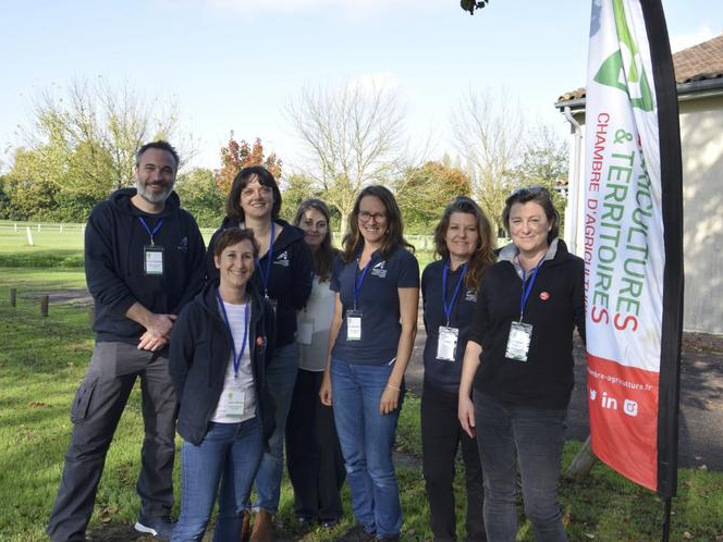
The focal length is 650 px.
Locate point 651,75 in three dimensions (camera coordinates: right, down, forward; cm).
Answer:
(117, -79, 264)

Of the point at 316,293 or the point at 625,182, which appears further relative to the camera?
the point at 316,293

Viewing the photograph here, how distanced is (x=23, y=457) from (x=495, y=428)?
13.2 ft

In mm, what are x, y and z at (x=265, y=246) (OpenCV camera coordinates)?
(-568, -144, 3836)

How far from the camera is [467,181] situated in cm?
3609

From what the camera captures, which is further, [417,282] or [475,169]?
[475,169]

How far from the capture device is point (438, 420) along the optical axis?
344 centimetres

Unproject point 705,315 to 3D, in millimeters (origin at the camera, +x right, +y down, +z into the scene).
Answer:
(6476, 832, 12391)

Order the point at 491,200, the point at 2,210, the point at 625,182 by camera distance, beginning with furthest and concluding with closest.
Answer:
the point at 2,210 > the point at 491,200 > the point at 625,182

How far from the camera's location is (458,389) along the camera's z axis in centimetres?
336

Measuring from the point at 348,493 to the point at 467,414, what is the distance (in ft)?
6.11

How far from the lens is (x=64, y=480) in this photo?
11.9 feet

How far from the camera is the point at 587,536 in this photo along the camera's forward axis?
405 cm

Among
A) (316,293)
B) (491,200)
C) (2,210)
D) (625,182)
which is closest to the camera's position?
(625,182)

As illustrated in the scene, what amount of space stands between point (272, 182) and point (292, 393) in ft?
4.26

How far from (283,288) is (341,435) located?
3.03 ft

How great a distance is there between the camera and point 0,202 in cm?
6493

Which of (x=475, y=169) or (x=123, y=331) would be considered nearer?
(x=123, y=331)

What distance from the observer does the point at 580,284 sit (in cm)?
294

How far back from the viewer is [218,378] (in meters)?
3.14

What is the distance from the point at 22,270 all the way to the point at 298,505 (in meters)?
23.6

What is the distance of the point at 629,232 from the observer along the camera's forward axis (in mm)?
2715

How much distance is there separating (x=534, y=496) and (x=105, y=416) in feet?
7.69
